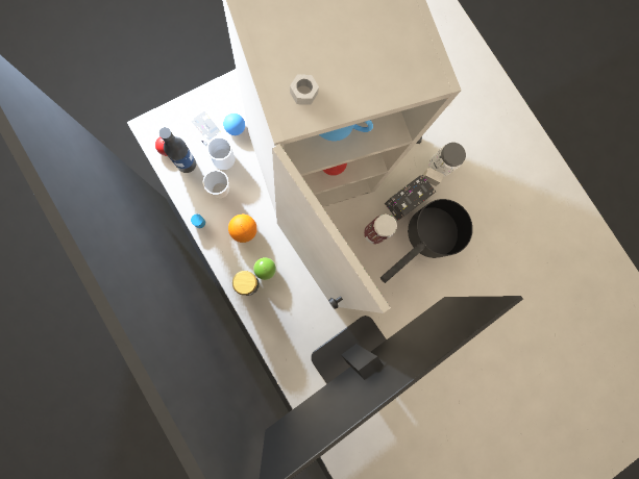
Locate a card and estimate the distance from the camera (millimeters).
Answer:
(205, 126), 1258 millimeters

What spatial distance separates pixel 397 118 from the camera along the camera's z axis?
0.86 m

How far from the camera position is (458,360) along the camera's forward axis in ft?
4.02

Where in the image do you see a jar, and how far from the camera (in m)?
(448,158), 1.200 m

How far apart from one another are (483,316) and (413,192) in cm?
49.8

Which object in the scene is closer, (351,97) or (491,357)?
(351,97)

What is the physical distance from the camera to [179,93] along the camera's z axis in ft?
6.83

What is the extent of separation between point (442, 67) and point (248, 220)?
0.68 meters

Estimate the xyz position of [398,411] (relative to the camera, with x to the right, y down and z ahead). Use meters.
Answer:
(0.234, 0.509, 1.186)

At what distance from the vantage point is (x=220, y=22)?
7.086 ft

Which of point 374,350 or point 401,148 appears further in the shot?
point 374,350

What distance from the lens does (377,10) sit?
66.8 centimetres

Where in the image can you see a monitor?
[375,381]

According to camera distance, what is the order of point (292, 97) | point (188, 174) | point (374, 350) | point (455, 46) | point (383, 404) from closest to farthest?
point (292, 97)
point (383, 404)
point (374, 350)
point (188, 174)
point (455, 46)

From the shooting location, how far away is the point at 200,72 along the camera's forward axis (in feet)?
6.92

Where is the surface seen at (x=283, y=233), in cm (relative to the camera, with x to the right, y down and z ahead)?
(-11.2, -1.7, 123.2)

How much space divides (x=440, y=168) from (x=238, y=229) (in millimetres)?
642

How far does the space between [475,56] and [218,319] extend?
1306mm

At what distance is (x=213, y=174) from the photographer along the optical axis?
1169mm

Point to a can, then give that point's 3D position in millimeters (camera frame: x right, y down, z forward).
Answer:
(245, 283), at (-199, 119, 1080)

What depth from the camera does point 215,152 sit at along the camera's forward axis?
49.03 inches
